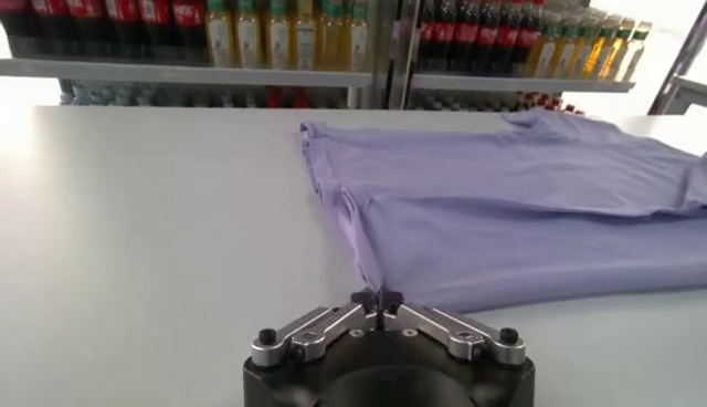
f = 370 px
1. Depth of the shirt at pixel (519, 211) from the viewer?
The camera is 35.0 cm from the shirt at pixel (519, 211).
